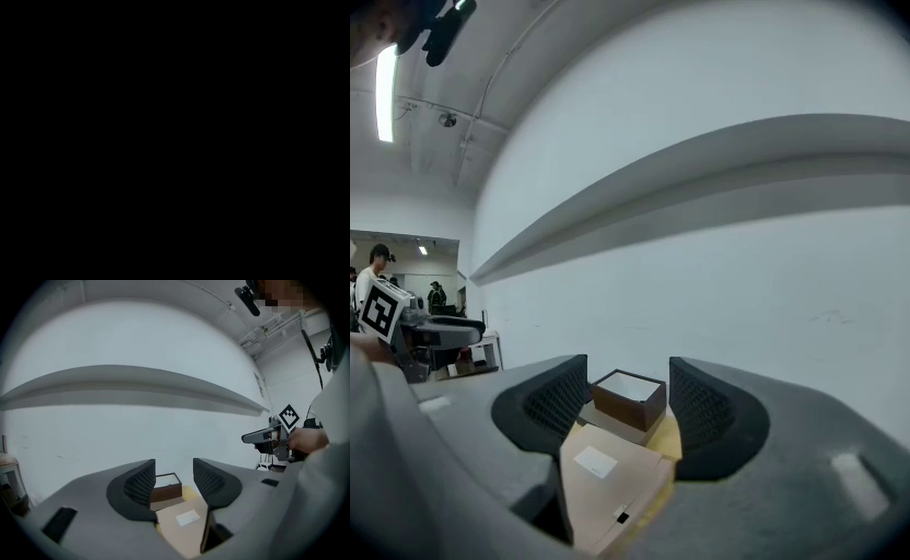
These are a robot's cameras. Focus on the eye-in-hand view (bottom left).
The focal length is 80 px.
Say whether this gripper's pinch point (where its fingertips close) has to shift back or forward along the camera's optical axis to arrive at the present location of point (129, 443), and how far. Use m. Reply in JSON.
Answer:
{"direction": "forward", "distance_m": 0.320}

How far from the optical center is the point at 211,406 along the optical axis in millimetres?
703

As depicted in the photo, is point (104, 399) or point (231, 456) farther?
point (231, 456)

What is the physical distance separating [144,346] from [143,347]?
11 mm

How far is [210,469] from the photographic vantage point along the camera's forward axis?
0.212 feet

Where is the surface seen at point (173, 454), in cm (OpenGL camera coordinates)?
(-1.5, -22.8, -51.8)

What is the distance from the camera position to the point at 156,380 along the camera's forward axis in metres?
0.479

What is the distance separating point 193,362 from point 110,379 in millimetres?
536

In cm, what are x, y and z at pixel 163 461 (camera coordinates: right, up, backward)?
(-7.6, -26.6, -48.7)

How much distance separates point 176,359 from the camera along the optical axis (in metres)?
0.429

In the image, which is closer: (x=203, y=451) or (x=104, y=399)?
(x=104, y=399)

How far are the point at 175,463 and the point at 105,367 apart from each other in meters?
0.687

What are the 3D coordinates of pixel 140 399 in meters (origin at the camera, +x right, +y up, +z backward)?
(-0.215, 0.129, -0.485)

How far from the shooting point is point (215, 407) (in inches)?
28.50

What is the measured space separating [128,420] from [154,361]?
1.176 ft

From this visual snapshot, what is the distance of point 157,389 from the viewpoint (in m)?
0.533

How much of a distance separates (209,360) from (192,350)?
161mm

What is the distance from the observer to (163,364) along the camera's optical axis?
0.390 m

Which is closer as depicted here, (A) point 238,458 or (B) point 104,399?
(B) point 104,399

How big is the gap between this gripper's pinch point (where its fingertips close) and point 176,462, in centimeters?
47.0

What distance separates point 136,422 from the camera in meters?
0.460

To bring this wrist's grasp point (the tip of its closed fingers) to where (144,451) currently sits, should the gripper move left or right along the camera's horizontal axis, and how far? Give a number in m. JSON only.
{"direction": "left", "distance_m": 0.193}

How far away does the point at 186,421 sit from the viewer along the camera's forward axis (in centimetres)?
58.6

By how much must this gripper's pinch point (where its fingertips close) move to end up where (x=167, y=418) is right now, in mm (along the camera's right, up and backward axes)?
(-58, 59, -425)

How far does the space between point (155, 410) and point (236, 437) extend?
2.961ft

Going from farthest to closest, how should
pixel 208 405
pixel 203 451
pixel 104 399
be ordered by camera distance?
pixel 208 405 > pixel 203 451 > pixel 104 399

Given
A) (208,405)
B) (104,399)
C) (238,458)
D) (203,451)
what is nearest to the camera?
(104,399)
